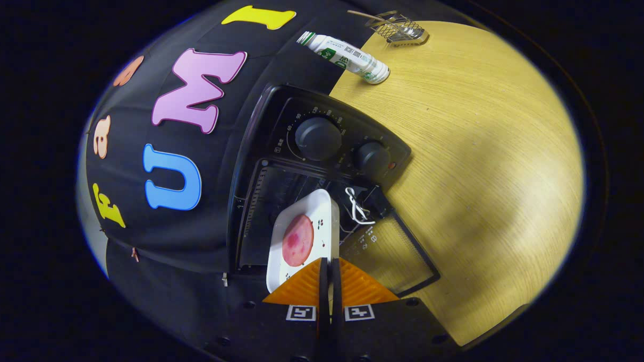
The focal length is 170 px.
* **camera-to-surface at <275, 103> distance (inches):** 4
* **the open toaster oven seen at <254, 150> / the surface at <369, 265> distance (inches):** 9
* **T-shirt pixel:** not in view
